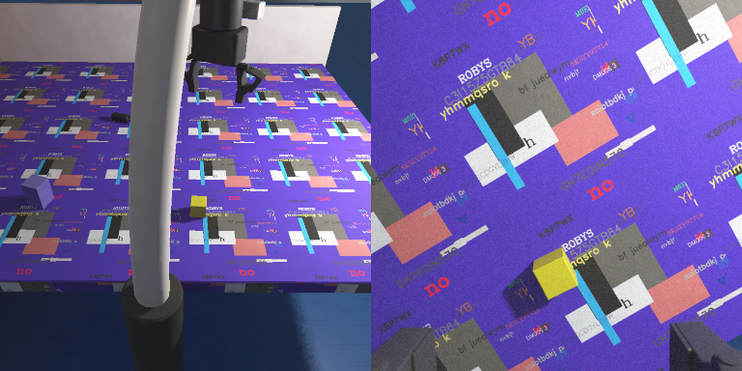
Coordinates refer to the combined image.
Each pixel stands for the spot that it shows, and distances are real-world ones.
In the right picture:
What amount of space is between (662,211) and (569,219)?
3.38 inches

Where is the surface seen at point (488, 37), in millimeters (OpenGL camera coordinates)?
(-59, 127, -301)

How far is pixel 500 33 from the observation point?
11.86 inches

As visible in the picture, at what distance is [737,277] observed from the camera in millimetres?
331

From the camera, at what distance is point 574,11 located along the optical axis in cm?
30.0

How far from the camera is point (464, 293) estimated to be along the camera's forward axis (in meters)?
0.329

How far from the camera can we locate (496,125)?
31.1cm

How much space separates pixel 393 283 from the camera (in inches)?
12.84

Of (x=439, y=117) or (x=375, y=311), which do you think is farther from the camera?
(x=375, y=311)

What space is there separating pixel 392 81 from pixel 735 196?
32.4 cm

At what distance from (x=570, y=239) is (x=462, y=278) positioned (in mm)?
107

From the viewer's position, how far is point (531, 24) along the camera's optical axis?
11.84 inches

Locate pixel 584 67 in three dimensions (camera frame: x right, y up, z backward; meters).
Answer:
(0.024, 0.104, -0.306)

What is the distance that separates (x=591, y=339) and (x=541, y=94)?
9.24 inches

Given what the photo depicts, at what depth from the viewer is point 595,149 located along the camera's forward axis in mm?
315
